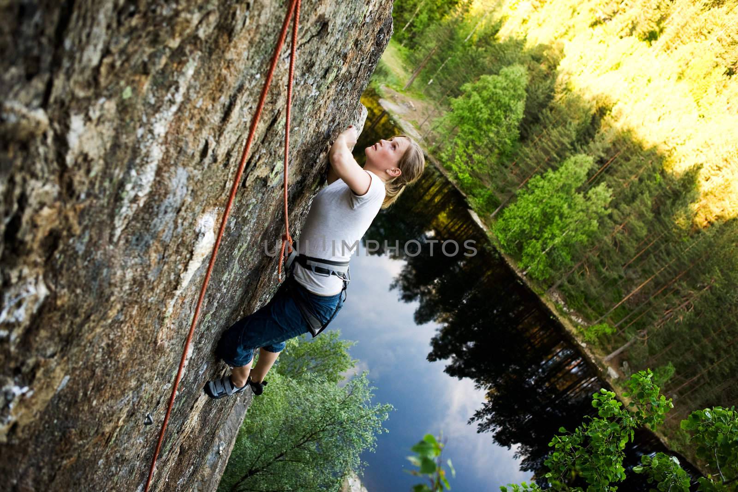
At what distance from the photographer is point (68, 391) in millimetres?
2486

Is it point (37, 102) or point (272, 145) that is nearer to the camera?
point (37, 102)

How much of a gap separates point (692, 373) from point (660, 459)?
86.7ft

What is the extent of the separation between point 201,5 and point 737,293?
2882 centimetres

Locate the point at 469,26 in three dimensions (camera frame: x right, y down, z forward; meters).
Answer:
(10.54, -23.11, 51.88)

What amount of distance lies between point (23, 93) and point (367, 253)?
28.0 m

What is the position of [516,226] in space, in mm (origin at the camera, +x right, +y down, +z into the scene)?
(9197, -1209, 30828)

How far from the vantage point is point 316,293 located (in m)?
4.00

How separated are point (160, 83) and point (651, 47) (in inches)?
2475

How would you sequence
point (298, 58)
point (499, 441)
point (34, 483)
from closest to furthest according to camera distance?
point (34, 483)
point (298, 58)
point (499, 441)

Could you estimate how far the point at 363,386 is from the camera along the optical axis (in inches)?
535

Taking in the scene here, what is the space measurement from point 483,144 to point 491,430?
20049mm

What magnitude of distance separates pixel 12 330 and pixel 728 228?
32.8 meters

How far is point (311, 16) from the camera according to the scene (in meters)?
2.99

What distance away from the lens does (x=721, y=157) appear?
31.3 m

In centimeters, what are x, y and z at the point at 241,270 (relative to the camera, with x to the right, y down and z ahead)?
(-99, 19, 383)

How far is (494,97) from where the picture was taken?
3403cm

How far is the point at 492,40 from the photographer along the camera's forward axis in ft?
155

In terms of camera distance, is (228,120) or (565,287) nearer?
(228,120)

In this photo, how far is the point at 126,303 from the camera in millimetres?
2572

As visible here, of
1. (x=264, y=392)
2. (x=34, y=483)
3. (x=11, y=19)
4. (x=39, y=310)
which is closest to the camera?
(x=11, y=19)

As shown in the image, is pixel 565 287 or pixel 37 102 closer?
pixel 37 102

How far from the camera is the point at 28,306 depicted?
79.4 inches
